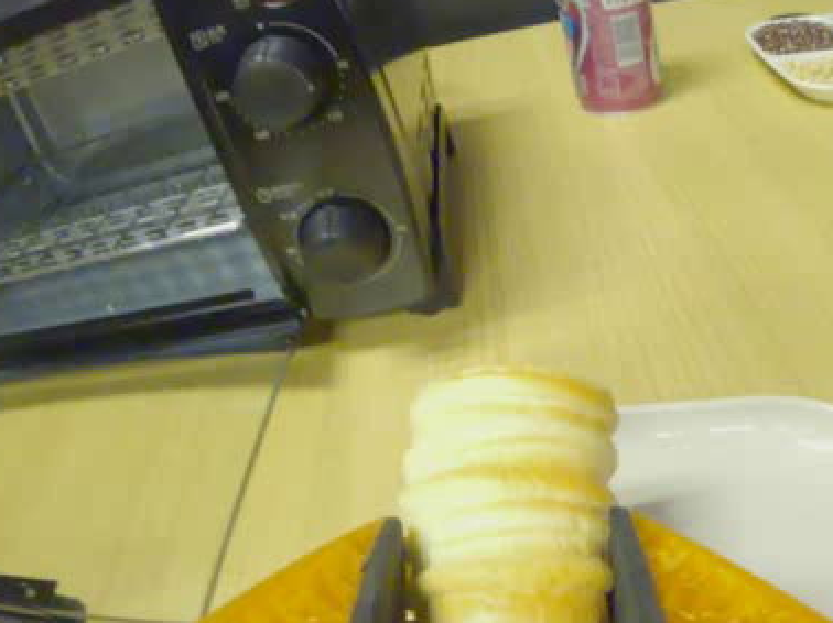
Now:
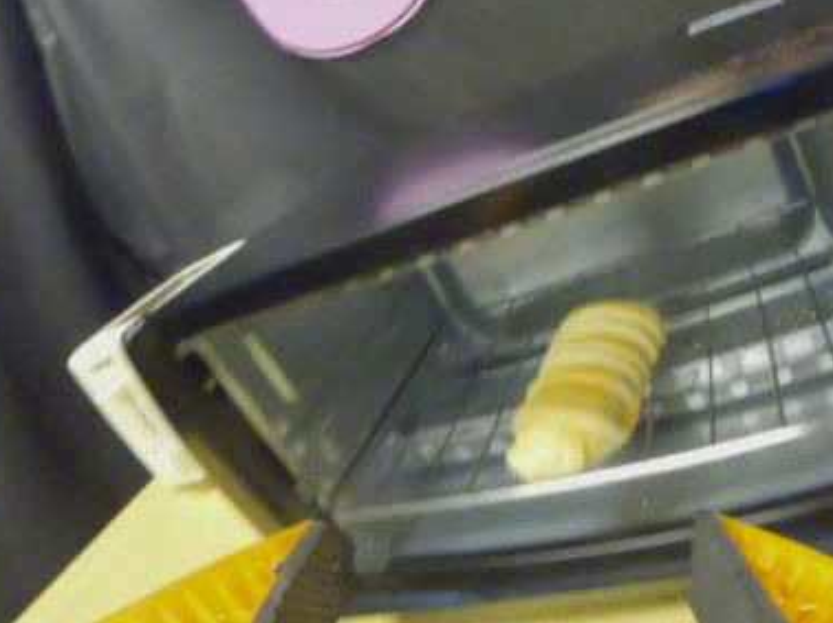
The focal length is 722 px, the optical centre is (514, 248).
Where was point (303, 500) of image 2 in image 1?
out of view
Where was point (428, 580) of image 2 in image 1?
out of view
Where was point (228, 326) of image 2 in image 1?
out of view
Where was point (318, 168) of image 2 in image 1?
out of view
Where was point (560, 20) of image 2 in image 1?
out of view
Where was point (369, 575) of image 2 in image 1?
out of view
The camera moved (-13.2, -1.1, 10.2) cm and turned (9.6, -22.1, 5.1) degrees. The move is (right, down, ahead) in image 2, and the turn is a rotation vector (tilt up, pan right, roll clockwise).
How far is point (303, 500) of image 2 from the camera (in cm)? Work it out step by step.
In image 1: out of view, so can't triangulate
Depth by eye ≈ 27.5 cm
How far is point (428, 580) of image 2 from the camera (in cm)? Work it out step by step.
In image 1: out of view, so can't triangulate
Depth by eye ≈ 28.7 cm
